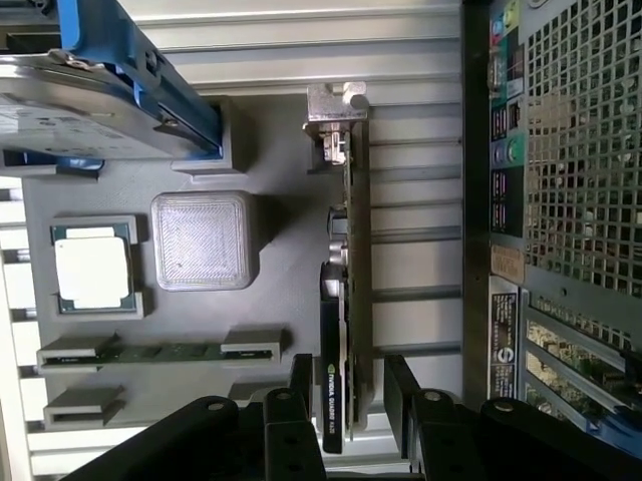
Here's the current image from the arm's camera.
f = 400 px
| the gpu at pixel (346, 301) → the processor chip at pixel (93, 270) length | 15.8 centimetres |
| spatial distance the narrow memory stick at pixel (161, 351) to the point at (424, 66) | 24.4 centimetres |
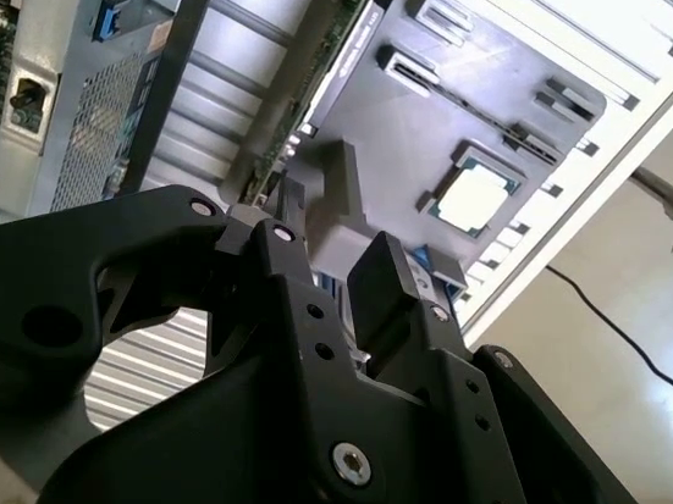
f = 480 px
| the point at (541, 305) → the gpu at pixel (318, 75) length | 143.3 centimetres |
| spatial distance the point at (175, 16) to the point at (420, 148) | 18.8 centimetres |
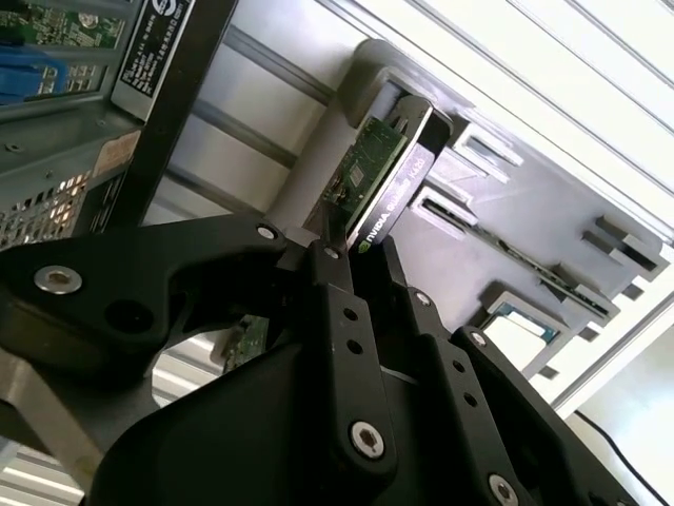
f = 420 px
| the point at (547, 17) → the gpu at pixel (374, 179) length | 14.3 centimetres |
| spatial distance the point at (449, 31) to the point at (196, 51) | 12.1 centimetres |
